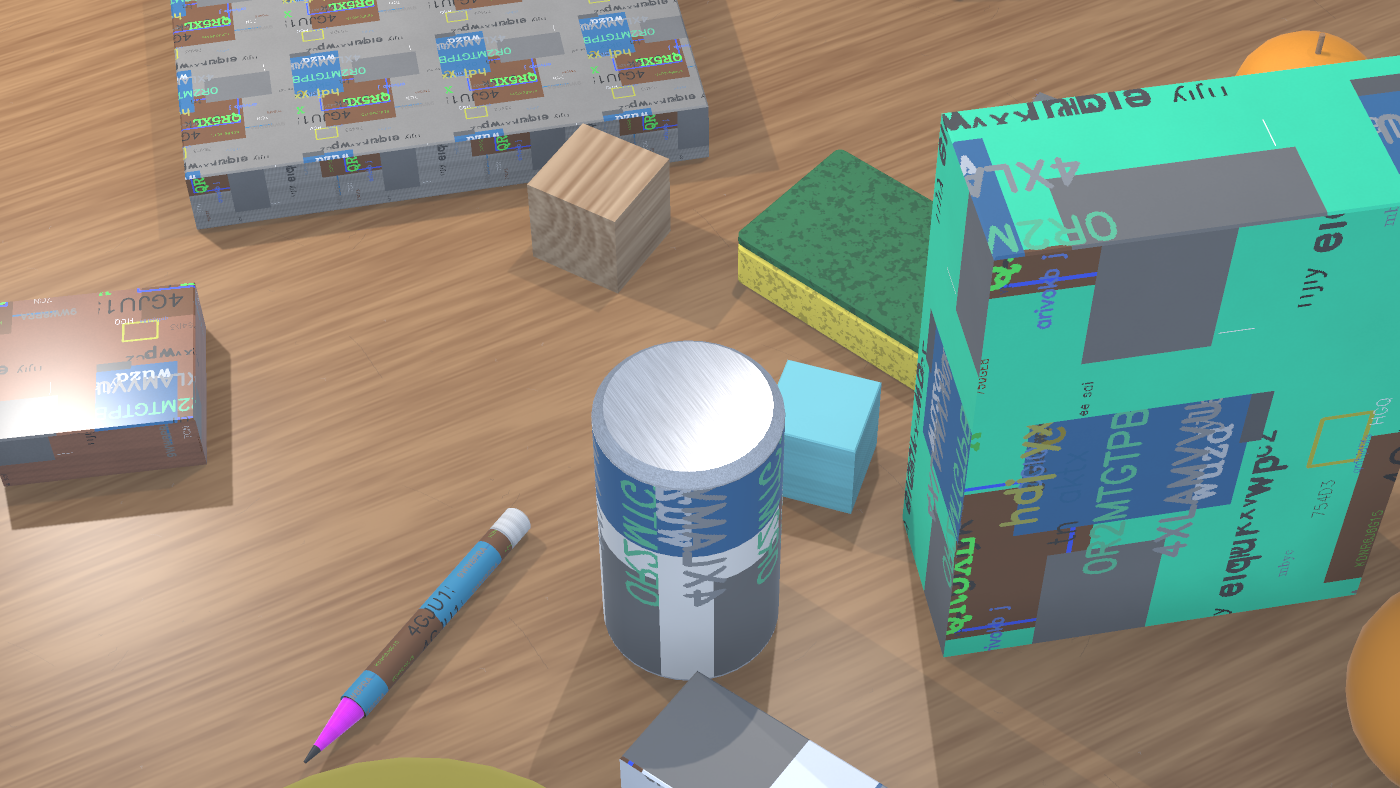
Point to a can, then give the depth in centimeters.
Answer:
(689, 507), 79.9 centimeters

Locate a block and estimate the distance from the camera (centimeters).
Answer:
(827,434), 90.9 centimeters

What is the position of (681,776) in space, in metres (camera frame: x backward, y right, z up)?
(-0.814, -0.006, -0.130)

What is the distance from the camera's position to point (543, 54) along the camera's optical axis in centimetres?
106.2

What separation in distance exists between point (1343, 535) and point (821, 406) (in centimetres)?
20.0

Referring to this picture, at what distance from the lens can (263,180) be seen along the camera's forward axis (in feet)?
3.351

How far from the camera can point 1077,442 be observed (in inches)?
31.61

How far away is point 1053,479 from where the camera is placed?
816mm

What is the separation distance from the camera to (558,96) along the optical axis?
1.044m

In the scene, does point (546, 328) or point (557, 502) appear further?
point (546, 328)

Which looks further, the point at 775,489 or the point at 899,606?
the point at 899,606

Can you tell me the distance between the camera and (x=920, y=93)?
1.091 meters

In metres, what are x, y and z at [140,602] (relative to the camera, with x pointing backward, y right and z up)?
(-0.908, -0.213, -0.079)

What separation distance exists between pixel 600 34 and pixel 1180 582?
0.373 metres

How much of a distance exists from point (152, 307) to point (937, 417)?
0.334m

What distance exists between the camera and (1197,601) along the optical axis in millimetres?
890

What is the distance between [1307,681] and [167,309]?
1.541 ft

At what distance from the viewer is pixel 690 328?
3.272 feet

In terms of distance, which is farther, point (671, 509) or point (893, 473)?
point (893, 473)
